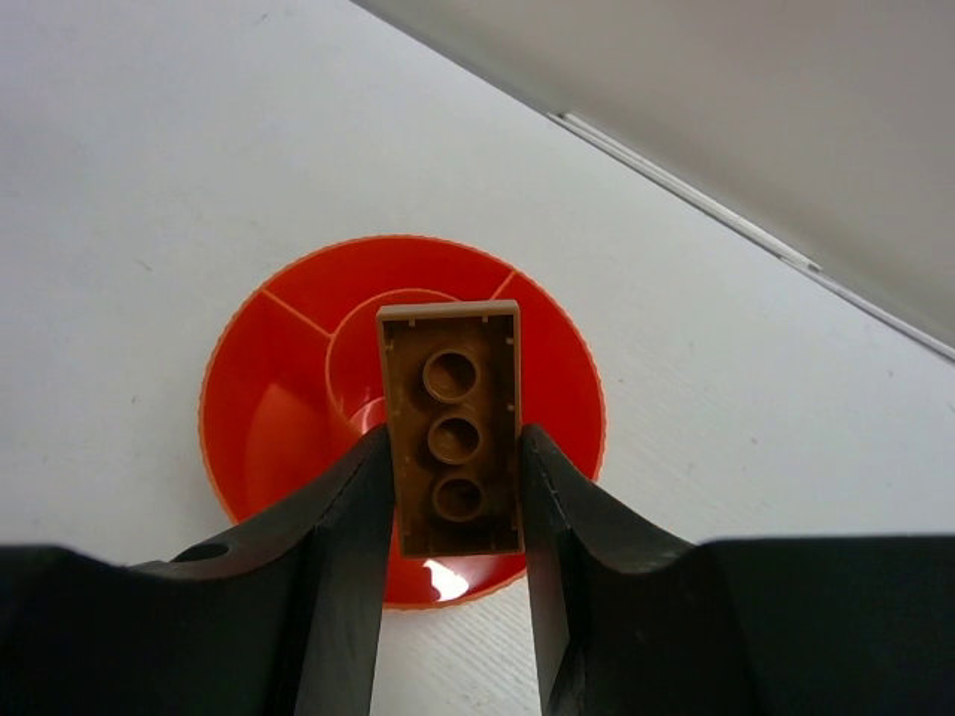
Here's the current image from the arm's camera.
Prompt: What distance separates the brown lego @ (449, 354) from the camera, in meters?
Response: 0.139 meters

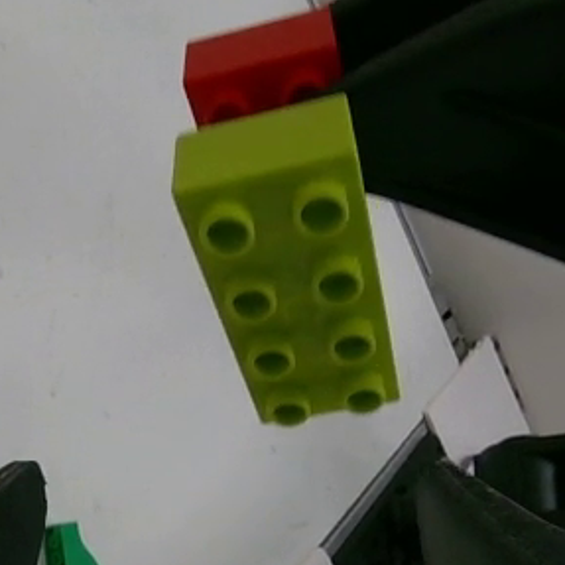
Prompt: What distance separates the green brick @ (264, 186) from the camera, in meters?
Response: 0.124 meters

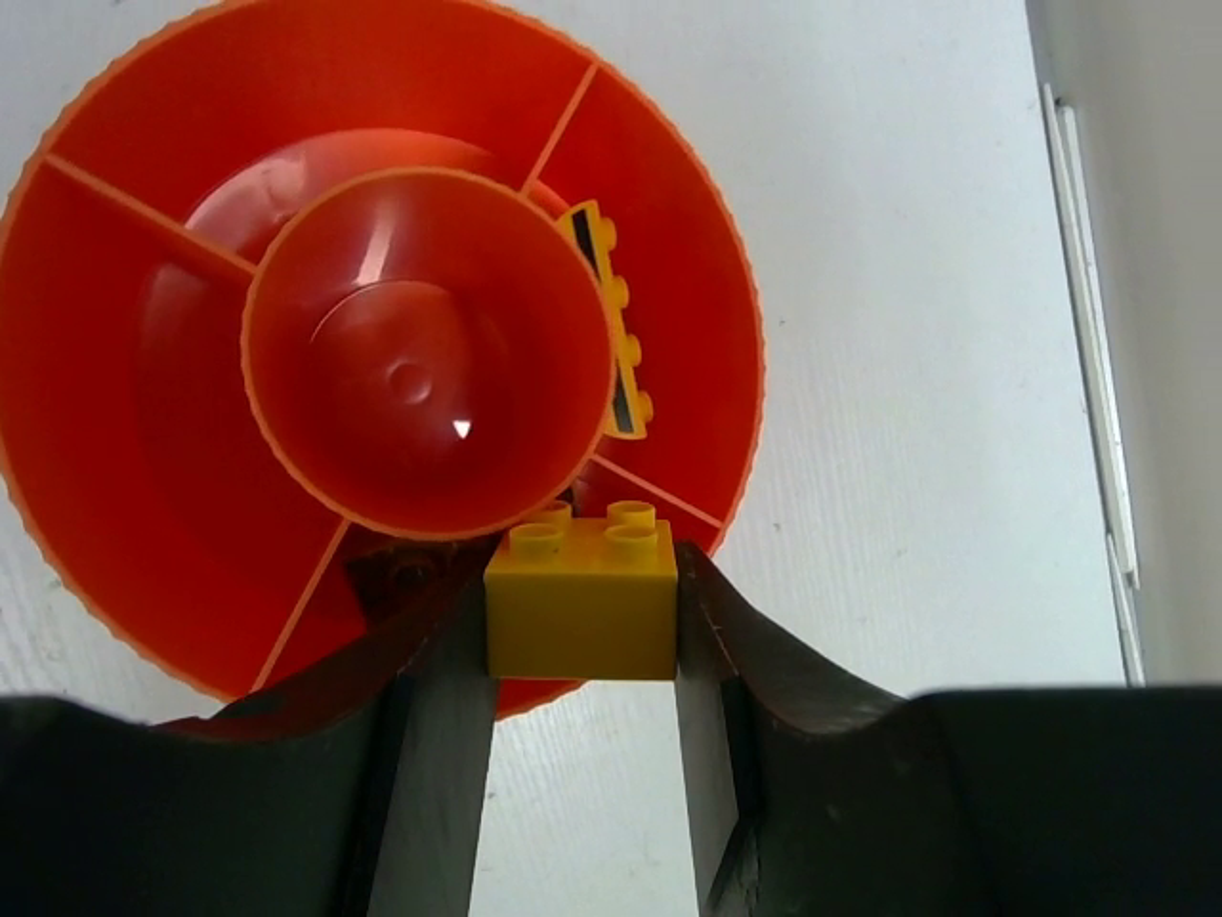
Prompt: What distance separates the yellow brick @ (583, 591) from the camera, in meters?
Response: 0.121 meters

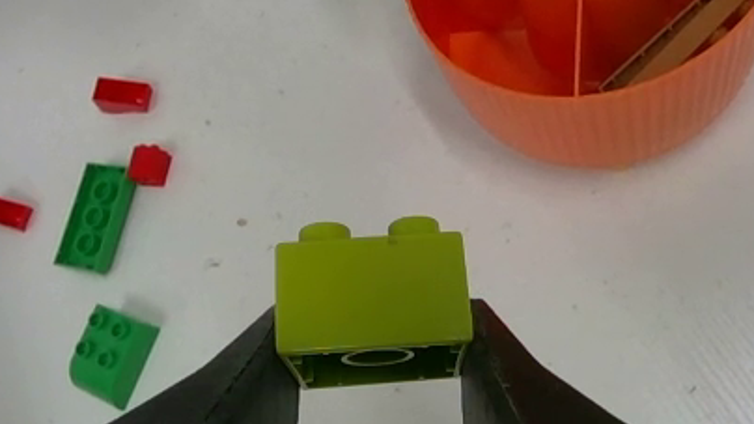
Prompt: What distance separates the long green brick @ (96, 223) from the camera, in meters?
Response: 0.422 meters

